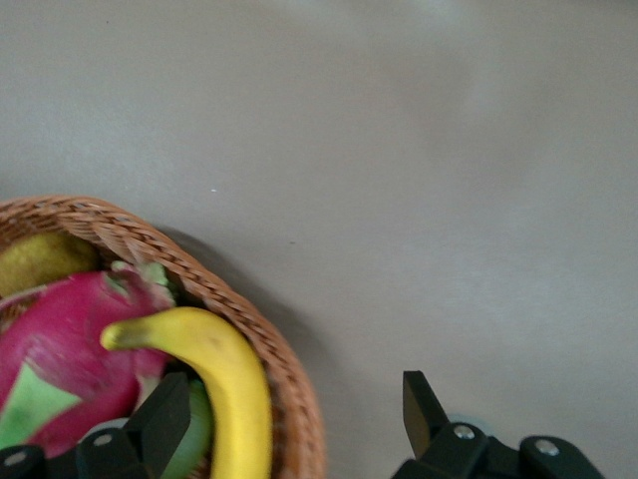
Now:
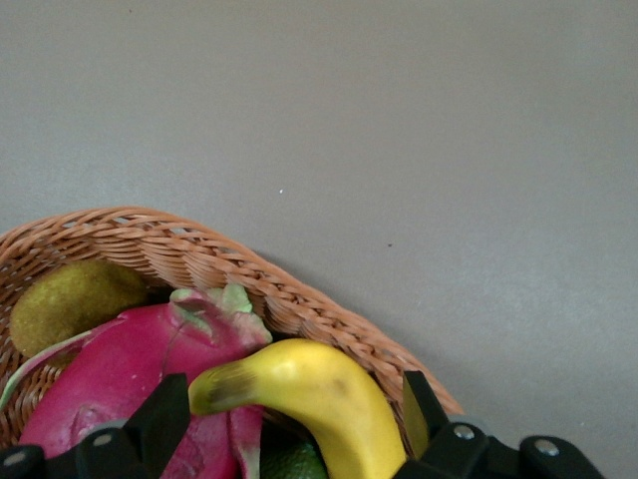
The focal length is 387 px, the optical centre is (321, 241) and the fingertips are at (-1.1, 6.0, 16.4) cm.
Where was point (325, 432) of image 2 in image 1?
[203, 372]
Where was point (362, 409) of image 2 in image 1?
[231, 361]
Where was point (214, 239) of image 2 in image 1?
[145, 229]
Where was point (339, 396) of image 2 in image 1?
[214, 349]
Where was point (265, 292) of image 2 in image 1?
[177, 272]
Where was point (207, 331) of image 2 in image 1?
[125, 296]
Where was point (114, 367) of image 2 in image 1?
[56, 312]
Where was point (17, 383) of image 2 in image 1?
out of view
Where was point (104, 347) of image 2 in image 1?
[52, 298]
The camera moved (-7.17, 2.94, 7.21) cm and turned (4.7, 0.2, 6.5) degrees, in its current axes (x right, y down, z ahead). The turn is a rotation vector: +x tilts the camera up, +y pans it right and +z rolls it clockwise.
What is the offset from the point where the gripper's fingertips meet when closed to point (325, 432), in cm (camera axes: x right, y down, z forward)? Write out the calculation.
Same point in image 1: (203, 372)
Lens distortion: small
With the camera's turn undone = (203, 372) rotated by (-4.7, -0.2, -6.5) degrees = (216, 422)
Parallax in x = 216 − 325 = -109 px
Pixels from centre = 216 − 321 = -105 px
Depth = (focal length × move right − pixels from centre × move ahead) / parallax = (387 × (-7.17) − (-105) × 7.21) / (-109) = (-2774.79 − (-757.05)) / (-109) = -2017.74 / (-109) = 18.5 cm
Right of the camera = (x − centre x) × depth / focal length = (325 − 321) × 18.5 / 387 = 0.2 cm
Down from the camera = (y − centre y) × depth / focal length = (432 − 241) × 18.5 / 387 = 9.1 cm
From the fingertips = (right, down, depth) − fingertips = (0.2, 9.1, 18.5) − (-1.1, 6.0, 16.4) = (1.3, 3.1, 2.1) cm
Between the fingers? no
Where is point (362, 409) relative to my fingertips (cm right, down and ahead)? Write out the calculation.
Same point in image 1: (231, 361)
Lens distortion: small
With the camera's turn undone = (231, 361) rotated by (-4.7, -0.2, -6.5) degrees = (243, 407)
Parallax in x = 243 − 362 = -119 px
Pixels from centre = 243 − 321 = -78 px
Depth = (focal length × move right − pixels from centre × move ahead) / parallax = (387 × (-7.17) − (-78) × 7.21) / (-119) = (-2774.79 − (-562.38)) / (-119) = -2212.41 / (-119) = 18.6 cm
Right of the camera = (x − centre x) × depth / focal length = (362 − 321) × 18.6 / 387 = 2.0 cm
Down from the camera = (y − centre y) × depth / focal length = (409 − 241) × 18.6 / 387 = 8.1 cm
From the fingertips = (right, down, depth) − fingertips = (2.0, 8.1, 18.6) − (-1.1, 6.0, 16.4) = (3.1, 2.1, 2.2) cm
Between the fingers? no
